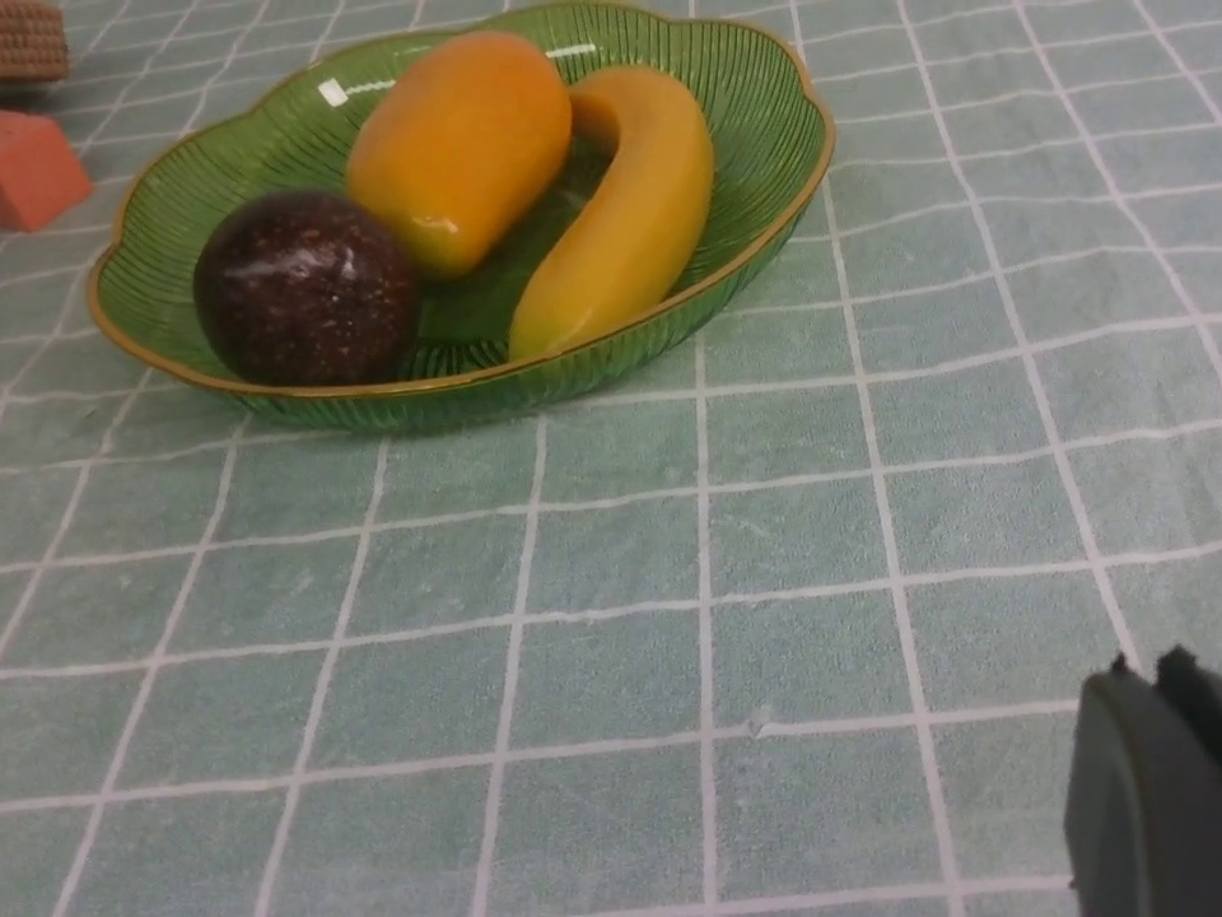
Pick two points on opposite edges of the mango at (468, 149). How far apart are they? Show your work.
Physical span ~ 6.3 cm
Edges: (395, 81), (531, 208)
Apparent span = sqrt((531 - 395)**2 + (208 - 81)**2) = 186 px
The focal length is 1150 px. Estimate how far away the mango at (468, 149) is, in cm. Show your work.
Depth = focal length * physical span / apparent span = 1150 * 6.3 / 186 = 39.0 cm
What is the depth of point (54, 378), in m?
0.406
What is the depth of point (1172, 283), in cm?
35.2
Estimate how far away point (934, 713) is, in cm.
25.5
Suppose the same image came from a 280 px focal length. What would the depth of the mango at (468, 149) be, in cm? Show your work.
Depth = focal length * physical span / apparent span = 280 * 6.3 / 186 = 9.5 cm
